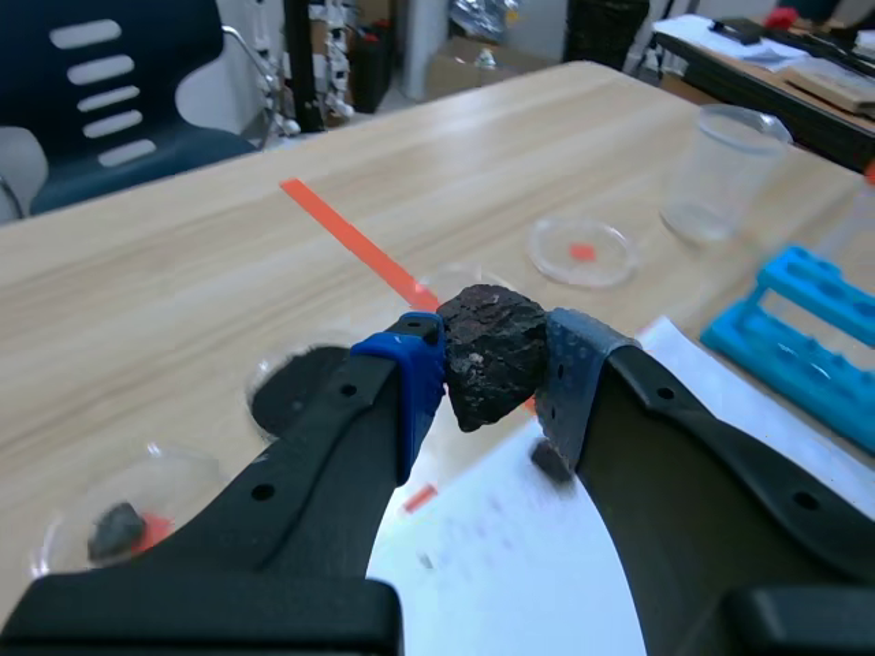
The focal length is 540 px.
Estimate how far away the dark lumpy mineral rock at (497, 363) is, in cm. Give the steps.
Actual size ~ 3.4 cm
Opposite edges: (488, 286), (504, 416)
Size in the image = sqrt((504 - 488)**2 + (416 - 286)**2) = 131 px
Distance = focal length * actual size / size in the image = 540 * 3.4 / 131 = 14.0 cm
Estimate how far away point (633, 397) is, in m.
0.10
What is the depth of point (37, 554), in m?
0.25
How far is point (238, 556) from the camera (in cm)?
6.4
